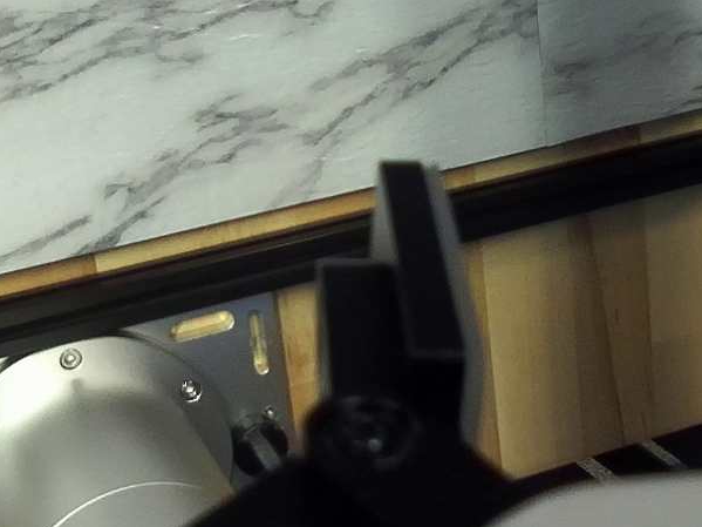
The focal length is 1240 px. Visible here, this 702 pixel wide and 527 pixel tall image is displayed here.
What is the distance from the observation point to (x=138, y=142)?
0.503 meters

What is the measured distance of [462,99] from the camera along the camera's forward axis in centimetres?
55.3

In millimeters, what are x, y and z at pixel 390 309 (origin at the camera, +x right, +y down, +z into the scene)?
(4, 5, 127)

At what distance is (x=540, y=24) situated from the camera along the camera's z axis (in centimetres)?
55.7

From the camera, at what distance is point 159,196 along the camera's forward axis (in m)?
0.514

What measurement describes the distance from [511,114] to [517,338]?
0.114 m

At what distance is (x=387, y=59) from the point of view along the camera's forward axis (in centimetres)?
53.4

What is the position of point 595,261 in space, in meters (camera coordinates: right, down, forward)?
(0.119, -0.002, 0.614)

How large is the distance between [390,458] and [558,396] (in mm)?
537

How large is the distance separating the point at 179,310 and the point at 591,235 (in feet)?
0.685

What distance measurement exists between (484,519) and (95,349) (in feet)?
1.426

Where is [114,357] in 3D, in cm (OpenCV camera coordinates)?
(-9.7, 3.8, 50.4)

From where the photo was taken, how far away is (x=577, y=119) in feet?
1.898

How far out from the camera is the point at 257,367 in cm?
55.7

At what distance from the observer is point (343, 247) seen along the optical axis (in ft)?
1.797

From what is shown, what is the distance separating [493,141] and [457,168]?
0.021 m

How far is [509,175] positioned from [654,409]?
163 millimetres

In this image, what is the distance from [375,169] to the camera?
54.7 centimetres

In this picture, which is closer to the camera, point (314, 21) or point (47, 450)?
point (47, 450)
